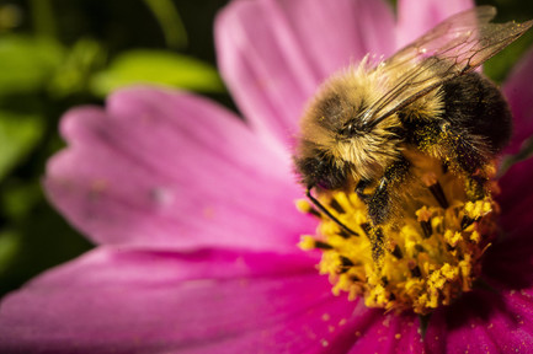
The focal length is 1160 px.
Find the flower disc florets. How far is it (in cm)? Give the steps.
Pixel: (410, 245)
Endpoints: (319, 264), (494, 228)
Apparent size = √((494 - 319)² + (264 - 228)²) = 179 px
Actual size ≈ 1.1 cm
Distance from the camera = focal length × actual size / apparent size = 1160 × 1.1 / 179 = 7.1 cm
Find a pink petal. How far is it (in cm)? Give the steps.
Pixel: (174, 175)
Endpoints: (53, 157), (309, 219)
Apparent size = √((309 - 53)² + (219 - 157)²) = 263 px
Actual size ≈ 1.8 cm
Distance from the camera = focal length × actual size / apparent size = 1160 × 1.8 / 263 = 7.9 cm
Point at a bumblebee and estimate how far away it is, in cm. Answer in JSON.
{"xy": [408, 119], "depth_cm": 6.4}
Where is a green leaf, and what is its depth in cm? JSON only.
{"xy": [156, 73], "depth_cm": 9.1}
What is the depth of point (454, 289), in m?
0.07
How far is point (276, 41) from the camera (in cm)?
8.5
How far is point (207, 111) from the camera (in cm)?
8.3
